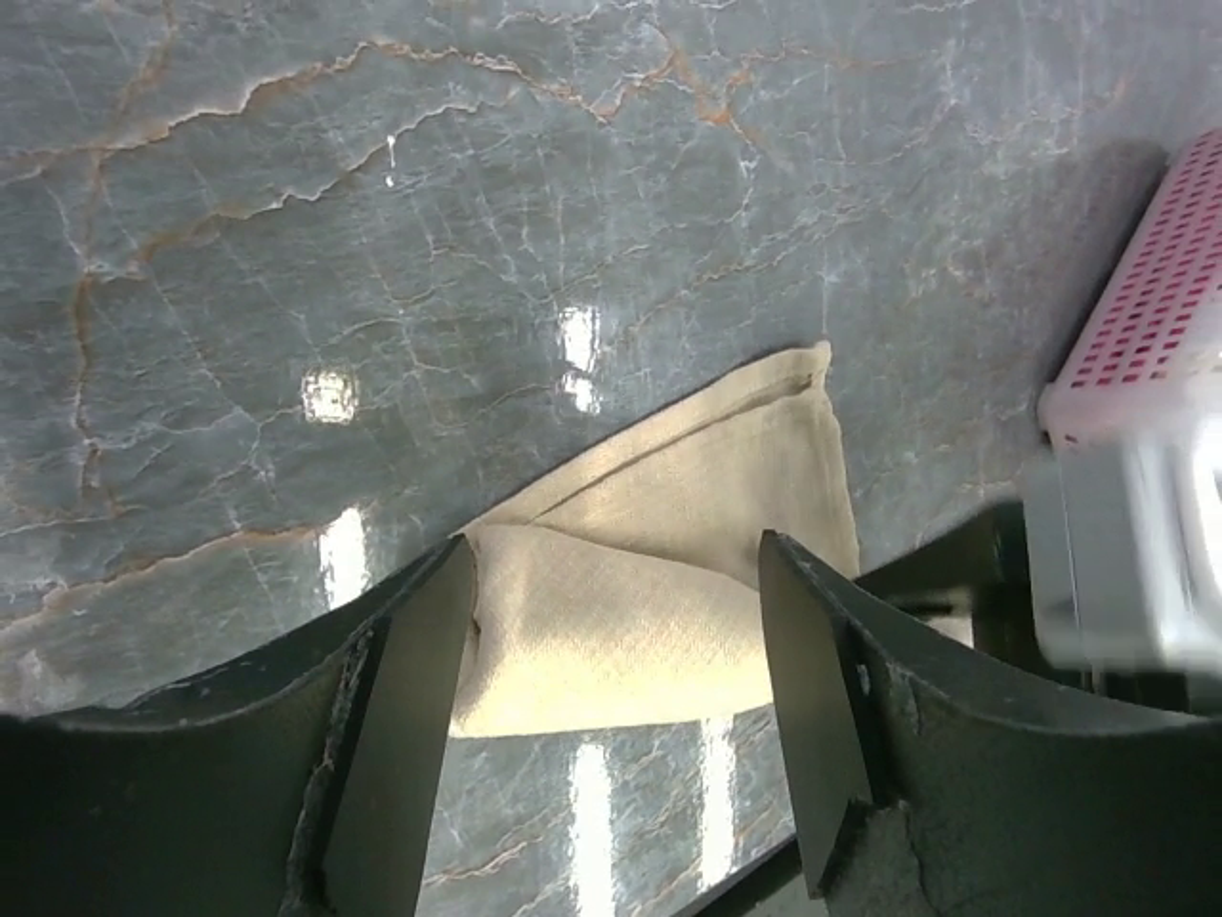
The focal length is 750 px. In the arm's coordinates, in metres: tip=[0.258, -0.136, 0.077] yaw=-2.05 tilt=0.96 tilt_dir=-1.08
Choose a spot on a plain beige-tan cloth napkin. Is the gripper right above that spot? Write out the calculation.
Plain beige-tan cloth napkin: pixel (617, 606)
Where the gripper would land: (452, 502)
Error right in the picture: about 0.033 m
Error up in the picture: about -0.028 m
Picture right, in the arm's axes = (cos(yaw), sin(yaw)) = (cos(-2.05), sin(-2.05)) = (-0.461, -0.887)
Picture up, in the arm's axes = (-sin(yaw), cos(yaw)) = (0.887, -0.461)
Move = error right * picture right + error up * picture up = 0.033 * (-0.461, -0.887) + (-0.028) * (0.887, -0.461) = (-0.040, -0.016) m
New position = tip + move = (0.258, -0.136) + (-0.040, -0.016) = (0.218, -0.152) m
Distance to move = sqrt((-0.040)^2 + (-0.016)^2) = 0.043 m
Lined up (within 0.02 m)? 0.043 >= 0.02, so no
